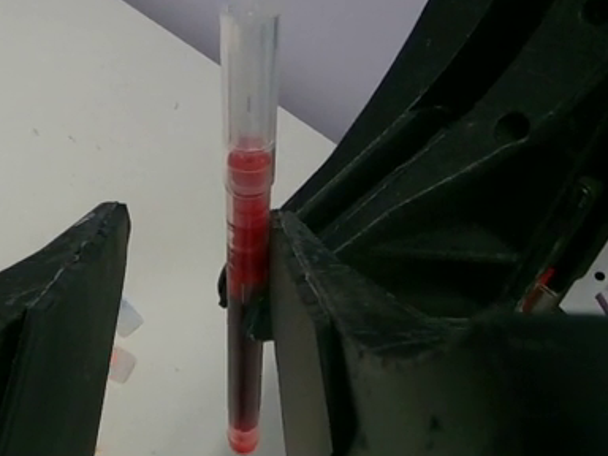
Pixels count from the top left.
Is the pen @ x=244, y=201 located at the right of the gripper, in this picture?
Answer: Yes
